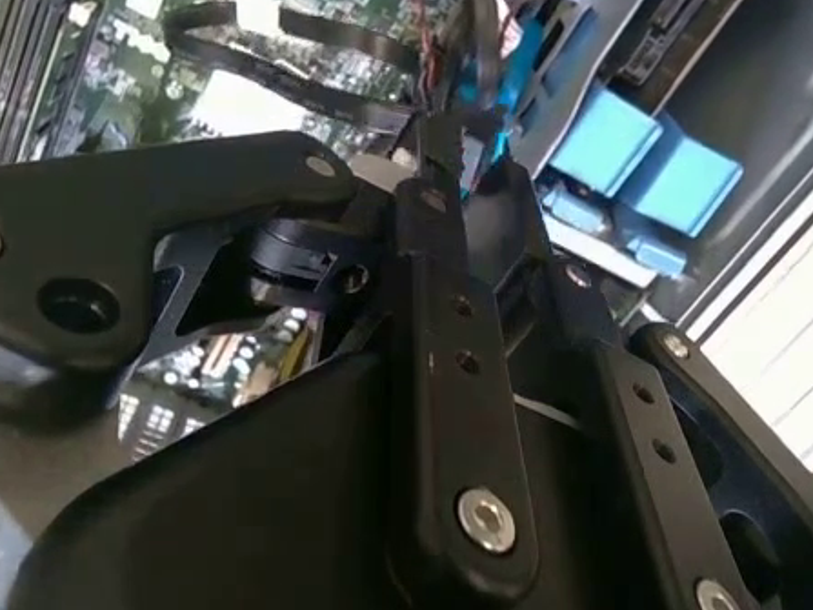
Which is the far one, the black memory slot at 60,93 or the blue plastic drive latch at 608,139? The black memory slot is further.
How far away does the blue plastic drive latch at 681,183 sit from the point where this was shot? Approximately 8.3 in.
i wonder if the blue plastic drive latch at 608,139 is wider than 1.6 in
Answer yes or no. No
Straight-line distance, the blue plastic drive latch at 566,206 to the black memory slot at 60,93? It's about 9.4 in.
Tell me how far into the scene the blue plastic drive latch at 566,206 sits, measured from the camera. It's about 8.2 in away.
